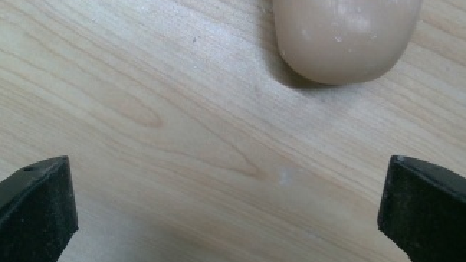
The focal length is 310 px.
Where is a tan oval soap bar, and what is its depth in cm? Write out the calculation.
Position in the image: (344, 23)
Edges: (276, 34), (412, 34)
Apparent size = 412 − 276 = 136 px
True size ≈ 4.8 cm
Depth = focal length × true size ÷ apparent size = 310 × 4.8 ÷ 136 = 10.9 cm
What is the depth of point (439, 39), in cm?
13.5
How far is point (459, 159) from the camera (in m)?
0.142
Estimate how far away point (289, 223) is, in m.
0.142
